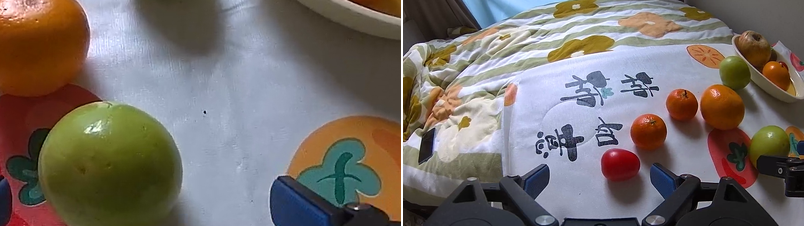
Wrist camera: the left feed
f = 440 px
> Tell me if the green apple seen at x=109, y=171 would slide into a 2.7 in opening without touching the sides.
yes
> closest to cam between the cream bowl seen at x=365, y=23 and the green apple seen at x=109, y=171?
green apple
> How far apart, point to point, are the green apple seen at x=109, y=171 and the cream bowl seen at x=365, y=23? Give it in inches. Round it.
6
